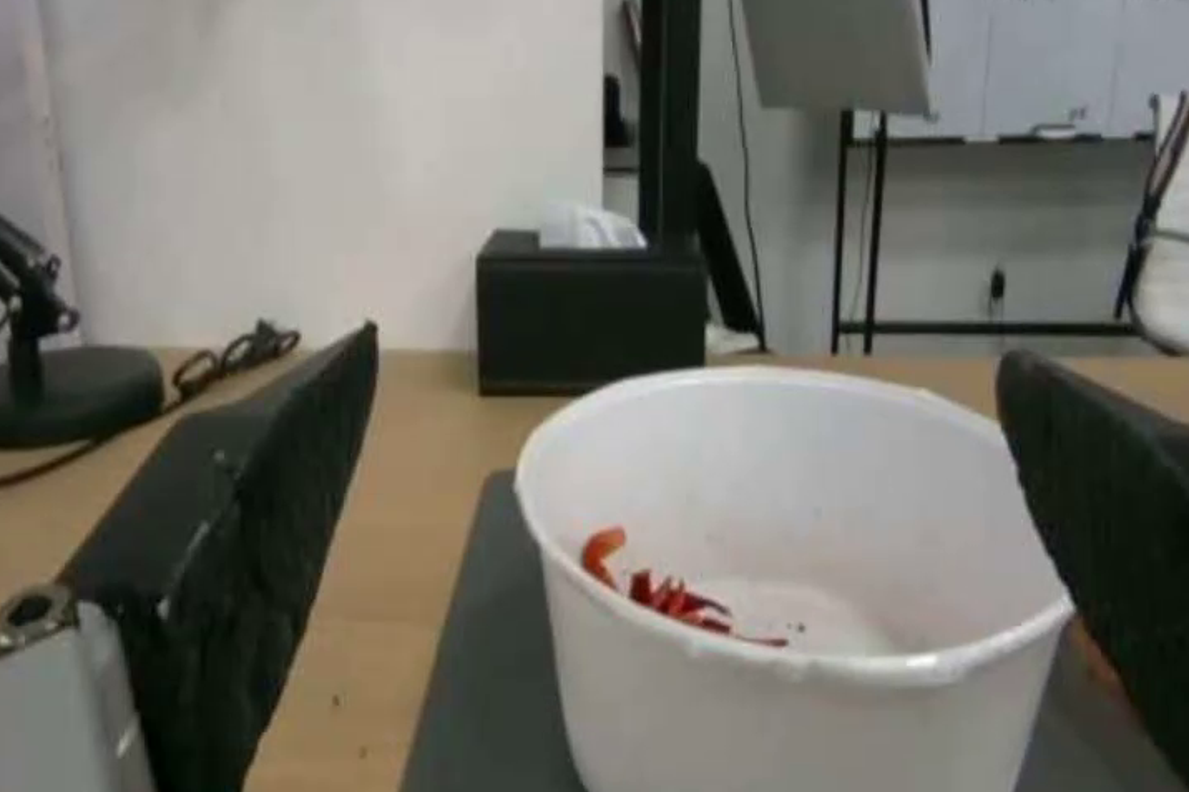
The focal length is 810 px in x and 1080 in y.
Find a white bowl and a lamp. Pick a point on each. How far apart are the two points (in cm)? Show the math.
White bowl: pixel (836, 766), depth ≈ 23.9 cm
Lamp: pixel (60, 396), depth ≈ 62.2 cm
Difference in the image plane ≈ 50.5 cm
Depth difference = 62.2 − 23.9 = 38.3 cm
Total distance = √(difference in the image plane² + depth difference²) = √(50.5² + 38.3²) = 63.4 cm
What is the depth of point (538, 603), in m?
0.438
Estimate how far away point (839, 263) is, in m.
2.819
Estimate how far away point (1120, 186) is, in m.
3.052
